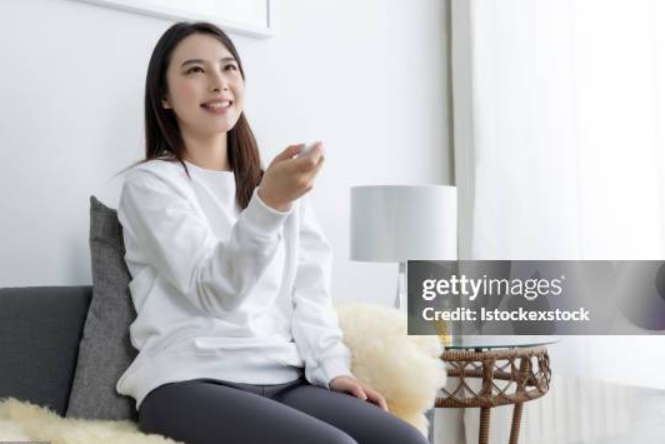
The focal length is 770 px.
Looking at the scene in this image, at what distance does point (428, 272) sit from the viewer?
2.42 metres

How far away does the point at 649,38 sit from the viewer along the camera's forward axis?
2.21 metres

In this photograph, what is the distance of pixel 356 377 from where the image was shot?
1.55 meters

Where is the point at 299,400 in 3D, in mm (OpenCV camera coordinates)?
(-58, 312, 1351)

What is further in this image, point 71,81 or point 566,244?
point 566,244

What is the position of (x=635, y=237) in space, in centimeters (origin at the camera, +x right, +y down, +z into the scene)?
(89, 4, 225)

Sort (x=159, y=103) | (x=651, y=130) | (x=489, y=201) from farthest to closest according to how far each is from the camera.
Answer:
1. (x=489, y=201)
2. (x=651, y=130)
3. (x=159, y=103)

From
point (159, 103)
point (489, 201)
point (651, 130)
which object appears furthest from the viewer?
point (489, 201)

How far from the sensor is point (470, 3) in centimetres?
266

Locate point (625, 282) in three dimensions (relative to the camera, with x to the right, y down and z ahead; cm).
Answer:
(87, 18, 227)

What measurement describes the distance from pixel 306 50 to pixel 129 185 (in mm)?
1051

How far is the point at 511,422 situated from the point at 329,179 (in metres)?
0.95

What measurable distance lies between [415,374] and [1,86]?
110 centimetres

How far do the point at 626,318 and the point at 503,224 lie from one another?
0.52 metres

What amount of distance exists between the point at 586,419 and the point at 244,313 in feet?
4.69

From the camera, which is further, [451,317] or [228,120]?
[451,317]

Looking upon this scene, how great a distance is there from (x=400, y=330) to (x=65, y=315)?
68 cm

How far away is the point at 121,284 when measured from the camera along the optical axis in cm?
152

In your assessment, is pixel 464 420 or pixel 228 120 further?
pixel 464 420

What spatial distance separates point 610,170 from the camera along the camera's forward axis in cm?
231

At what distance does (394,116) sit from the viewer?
2.60 meters

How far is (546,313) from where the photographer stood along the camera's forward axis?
247cm

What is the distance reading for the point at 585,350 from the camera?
7.85 ft
